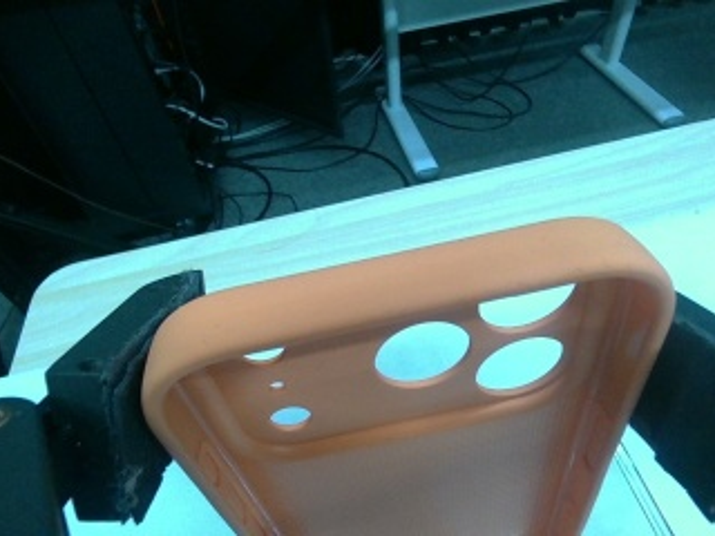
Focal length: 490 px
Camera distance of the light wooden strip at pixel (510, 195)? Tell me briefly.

About 32.8 centimetres from the camera.

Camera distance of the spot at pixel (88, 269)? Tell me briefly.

About 32.7 centimetres from the camera.

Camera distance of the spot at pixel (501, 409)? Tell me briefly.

About 9.0 centimetres from the camera.

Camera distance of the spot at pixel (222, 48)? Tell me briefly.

About 131.5 centimetres from the camera.

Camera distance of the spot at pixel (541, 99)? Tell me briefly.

About 154.7 centimetres from the camera.

